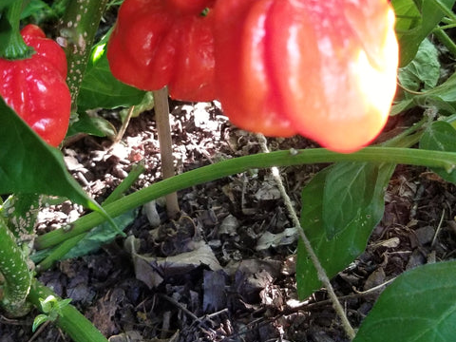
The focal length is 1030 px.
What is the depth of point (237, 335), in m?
0.443
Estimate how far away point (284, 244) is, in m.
0.488
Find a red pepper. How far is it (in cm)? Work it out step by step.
Position in the image: (307, 55)
Edge pixels: (214, 15), (394, 91)
Apparent size = sqrt((394 - 214)^2 + (91 - 15)^2) = 195 px
Real size: about 4.5 cm
Distance from the camera = focal length * real size / apparent size = 1030 * 4.5 / 195 = 23.8 cm
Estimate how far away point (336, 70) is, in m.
0.236
